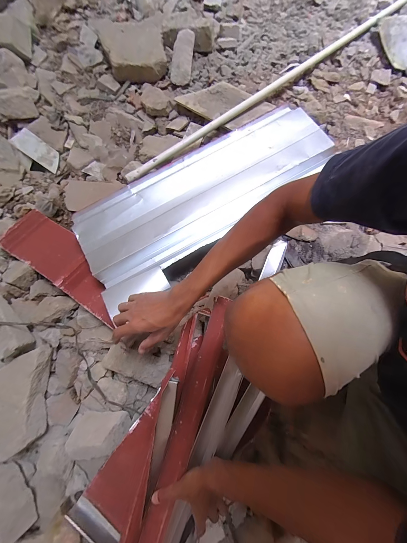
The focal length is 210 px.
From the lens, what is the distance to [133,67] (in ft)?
2.786

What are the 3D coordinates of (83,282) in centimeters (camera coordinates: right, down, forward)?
(-37.5, 3.3, 65.8)

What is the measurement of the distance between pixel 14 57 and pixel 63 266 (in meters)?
1.006

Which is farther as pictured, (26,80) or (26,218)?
(26,80)

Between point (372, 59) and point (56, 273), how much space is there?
152.8 centimetres

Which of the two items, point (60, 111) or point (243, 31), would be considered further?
point (243, 31)

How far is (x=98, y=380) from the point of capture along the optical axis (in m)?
0.638

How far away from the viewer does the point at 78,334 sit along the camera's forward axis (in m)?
0.655

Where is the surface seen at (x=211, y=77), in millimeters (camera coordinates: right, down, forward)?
(33, -817, 888)

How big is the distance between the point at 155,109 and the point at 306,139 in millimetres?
580

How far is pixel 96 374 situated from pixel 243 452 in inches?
18.25

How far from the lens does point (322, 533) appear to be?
269 millimetres

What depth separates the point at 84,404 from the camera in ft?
2.180

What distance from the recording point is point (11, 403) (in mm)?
576

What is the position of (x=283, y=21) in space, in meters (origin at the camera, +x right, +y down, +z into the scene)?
(0.360, -1.116, 0.943)

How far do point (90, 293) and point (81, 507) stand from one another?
572mm

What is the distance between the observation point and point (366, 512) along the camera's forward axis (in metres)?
0.258

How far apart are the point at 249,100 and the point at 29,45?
3.440ft

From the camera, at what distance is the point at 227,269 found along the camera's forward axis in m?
0.389

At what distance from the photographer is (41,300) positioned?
68.9 centimetres

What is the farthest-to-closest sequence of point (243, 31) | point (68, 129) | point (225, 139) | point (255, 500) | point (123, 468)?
point (243, 31)
point (68, 129)
point (225, 139)
point (123, 468)
point (255, 500)

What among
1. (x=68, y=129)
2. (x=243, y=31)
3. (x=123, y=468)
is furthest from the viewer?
(x=243, y=31)

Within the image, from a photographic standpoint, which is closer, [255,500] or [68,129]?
[255,500]
